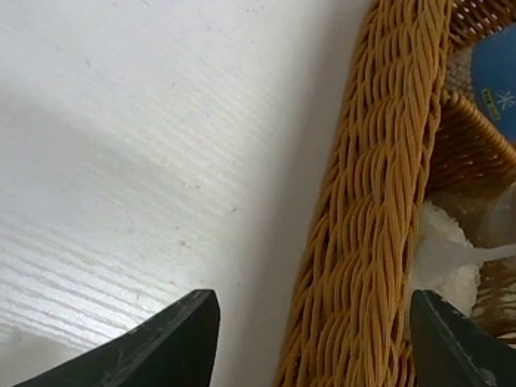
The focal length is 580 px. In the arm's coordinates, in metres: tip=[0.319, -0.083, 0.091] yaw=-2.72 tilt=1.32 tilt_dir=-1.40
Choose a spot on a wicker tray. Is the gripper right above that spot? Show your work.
Wicker tray: pixel (346, 356)
Where the gripper would land: (160, 339)
Gap right in the image: about 0.048 m
Gap up in the image: about -0.006 m
Image right, in the arm's axes = (cos(yaw), sin(yaw)) = (cos(-2.72), sin(-2.72)) = (-0.912, -0.409)
Image up, in the arm's axes = (-sin(yaw), cos(yaw)) = (0.409, -0.912)
Move = gap right * image right + gap up * image up = 0.048 * (-0.912, -0.409) + (-0.006) * (0.409, -0.912) = (-0.046, -0.014) m
Goal = tip + move = (0.319, -0.083) + (-0.046, -0.014) = (0.273, -0.097) m
Distance to move = sqrt((-0.046)^2 + (-0.014)^2) = 0.048 m
Lined up (within 0.02 m)? 0.048 >= 0.02, so no
